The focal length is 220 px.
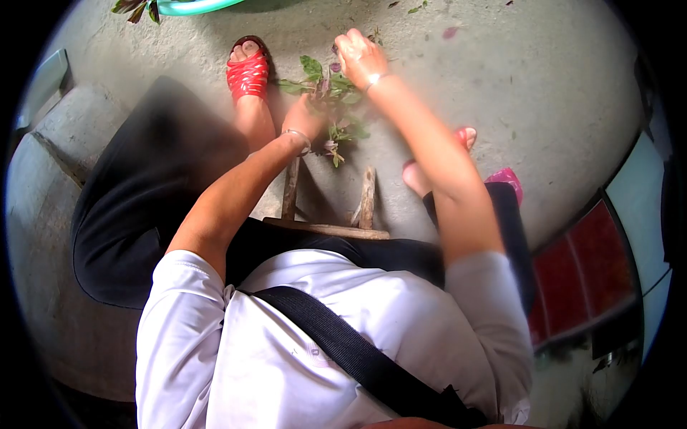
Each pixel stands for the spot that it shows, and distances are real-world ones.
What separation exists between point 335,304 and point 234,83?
0.402m

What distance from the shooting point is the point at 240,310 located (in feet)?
0.460

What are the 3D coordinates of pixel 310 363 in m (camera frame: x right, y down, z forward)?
(-0.019, 0.093, 0.111)

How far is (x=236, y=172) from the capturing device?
0.232 m

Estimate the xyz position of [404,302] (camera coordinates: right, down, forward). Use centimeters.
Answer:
(5.2, 7.4, 16.5)

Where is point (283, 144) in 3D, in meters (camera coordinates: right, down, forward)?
(-0.086, -0.099, 0.304)

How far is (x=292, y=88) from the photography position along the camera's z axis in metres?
0.374

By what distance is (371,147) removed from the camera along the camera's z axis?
0.519 meters

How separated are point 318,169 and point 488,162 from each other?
507mm

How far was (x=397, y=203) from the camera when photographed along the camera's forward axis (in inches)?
27.86

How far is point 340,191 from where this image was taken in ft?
2.114

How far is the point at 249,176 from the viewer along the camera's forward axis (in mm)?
241

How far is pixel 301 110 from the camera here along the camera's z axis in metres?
0.350

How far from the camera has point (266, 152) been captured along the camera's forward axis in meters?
0.278
